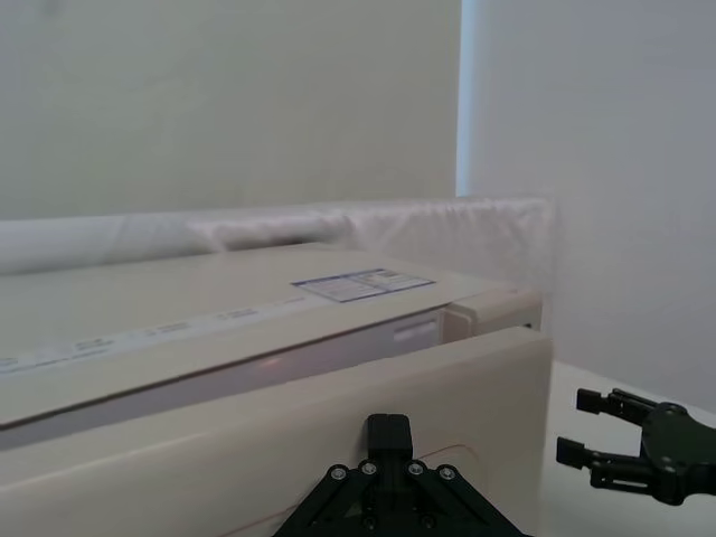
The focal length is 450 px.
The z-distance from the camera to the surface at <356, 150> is 29.6 inches.
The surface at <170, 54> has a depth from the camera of 20.8 inches.
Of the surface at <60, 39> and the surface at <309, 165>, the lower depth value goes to the surface at <60, 39>.
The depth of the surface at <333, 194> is 28.7 inches.
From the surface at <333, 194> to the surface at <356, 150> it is 3.5 inches.
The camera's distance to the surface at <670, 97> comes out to 29.3 inches.
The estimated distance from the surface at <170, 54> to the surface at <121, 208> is 7.7 inches.
